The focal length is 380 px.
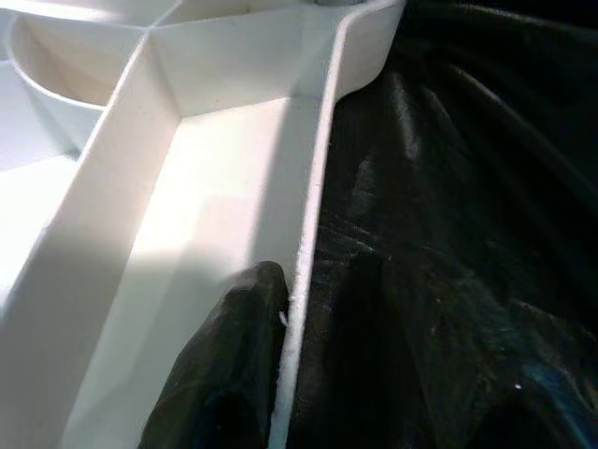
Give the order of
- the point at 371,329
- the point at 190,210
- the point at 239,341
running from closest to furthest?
the point at 239,341
the point at 371,329
the point at 190,210

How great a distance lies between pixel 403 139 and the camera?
0.478ft

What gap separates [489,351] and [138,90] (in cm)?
14.4

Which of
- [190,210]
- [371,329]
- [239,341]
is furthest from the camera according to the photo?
[190,210]

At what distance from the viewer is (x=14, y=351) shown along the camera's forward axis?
0.078m

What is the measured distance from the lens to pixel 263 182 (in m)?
0.138

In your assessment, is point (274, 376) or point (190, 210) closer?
point (274, 376)

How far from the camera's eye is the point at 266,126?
0.156m

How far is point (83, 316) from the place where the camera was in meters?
0.100

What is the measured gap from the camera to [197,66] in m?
0.151

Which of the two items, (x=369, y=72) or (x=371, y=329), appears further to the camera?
(x=369, y=72)

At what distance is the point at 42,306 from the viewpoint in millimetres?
86

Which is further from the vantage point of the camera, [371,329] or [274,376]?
[371,329]

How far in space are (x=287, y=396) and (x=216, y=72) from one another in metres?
0.131

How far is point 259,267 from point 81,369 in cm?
5.8

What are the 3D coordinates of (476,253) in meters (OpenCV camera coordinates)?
(0.050, 0.009, 0.110)

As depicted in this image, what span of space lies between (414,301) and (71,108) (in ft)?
0.403

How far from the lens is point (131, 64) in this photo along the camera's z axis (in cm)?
14.9

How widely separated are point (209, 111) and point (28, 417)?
0.129 metres

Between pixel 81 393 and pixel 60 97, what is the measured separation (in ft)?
0.301

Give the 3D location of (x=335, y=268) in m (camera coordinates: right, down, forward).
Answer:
(0.010, 0.013, 0.109)

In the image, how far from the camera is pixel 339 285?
0.105m

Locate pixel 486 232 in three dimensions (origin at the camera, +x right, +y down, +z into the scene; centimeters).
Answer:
(5.9, 0.3, 12.0)
